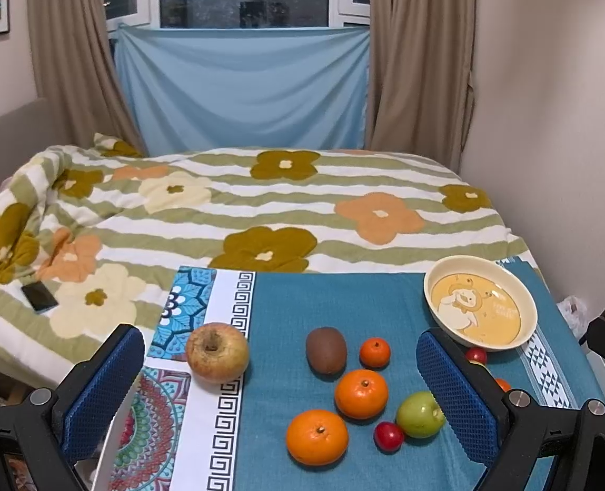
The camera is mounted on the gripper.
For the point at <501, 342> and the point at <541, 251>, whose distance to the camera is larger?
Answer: The point at <541, 251>.
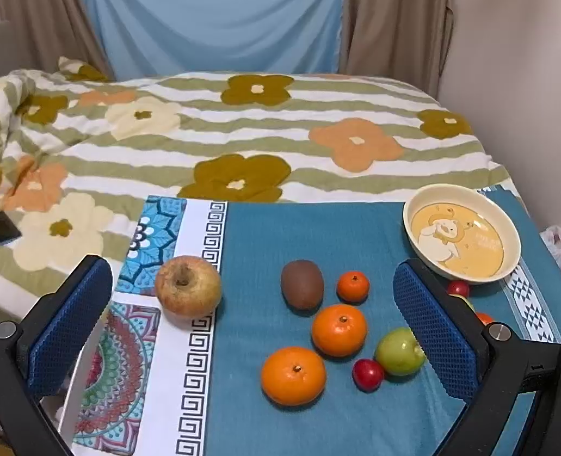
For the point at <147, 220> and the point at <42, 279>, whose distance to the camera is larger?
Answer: The point at <42, 279>.
